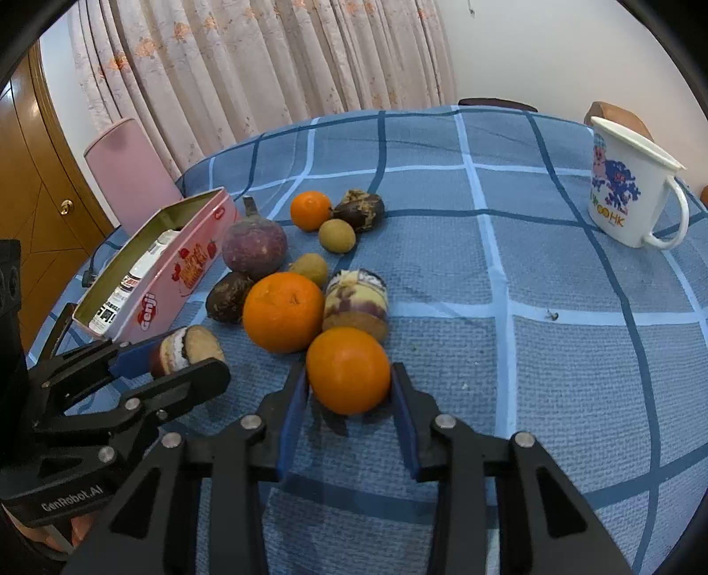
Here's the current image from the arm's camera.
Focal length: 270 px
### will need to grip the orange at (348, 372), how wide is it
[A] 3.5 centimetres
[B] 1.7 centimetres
[A] 3.5 centimetres

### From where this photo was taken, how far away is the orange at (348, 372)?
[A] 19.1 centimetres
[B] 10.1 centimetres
[B] 10.1 centimetres

